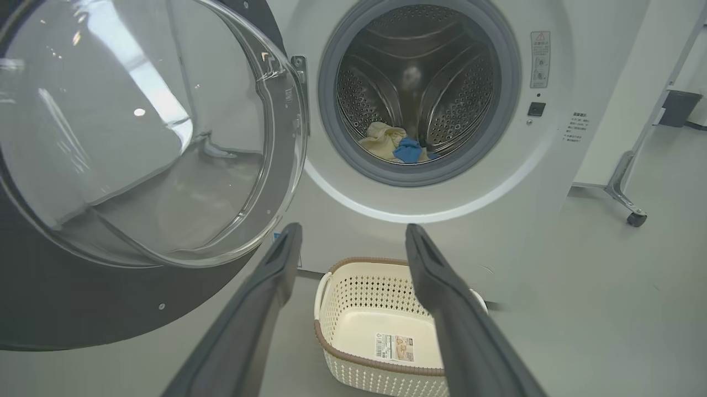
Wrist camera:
Point <78, 341> is how far from the camera? Reply in plain English.
Answer: Looking through the camera, point <78, 341> is about 230mm away.
Tell me how far into the scene point <519, 120> sits, measured from the camera. Reply in plain English.
Answer: From where the picture was taken, point <519, 120> is about 442mm away.
Determine the distance from point <127, 204> to point <173, 219>. Reply in plain English.
Answer: The vector from point <127, 204> to point <173, 219> has a length of 52mm.
distance point <323, 116> and point <78, 341>
Reply in plain English.
Answer: The vector from point <323, 116> to point <78, 341> has a length of 439mm.
Which is further into the scene, point <590, 266> or point <323, 116>? Reply in plain English.
Answer: Depth comparison of point <590, 266> and point <323, 116>: the farther is point <590, 266>.
